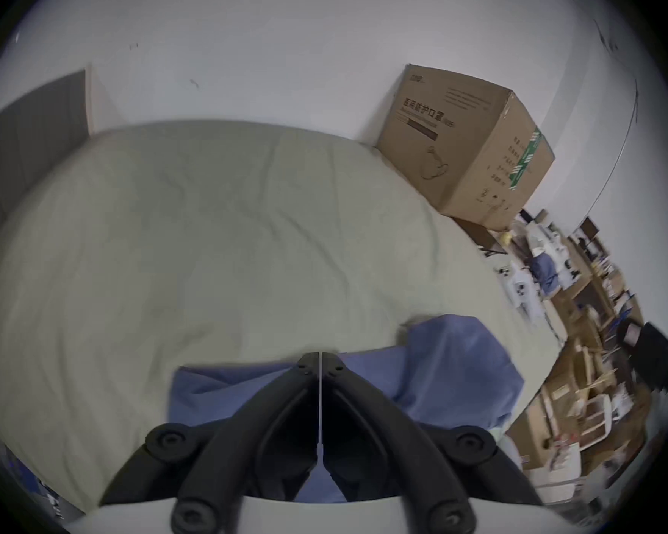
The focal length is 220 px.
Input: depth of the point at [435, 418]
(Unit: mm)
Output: 213 mm
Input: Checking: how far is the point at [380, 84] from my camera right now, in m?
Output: 0.760 m
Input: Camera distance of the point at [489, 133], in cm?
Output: 44.7 cm
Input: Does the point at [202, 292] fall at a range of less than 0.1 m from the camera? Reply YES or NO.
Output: NO
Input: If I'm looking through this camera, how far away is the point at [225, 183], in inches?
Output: 15.8 in
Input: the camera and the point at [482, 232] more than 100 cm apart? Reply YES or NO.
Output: NO
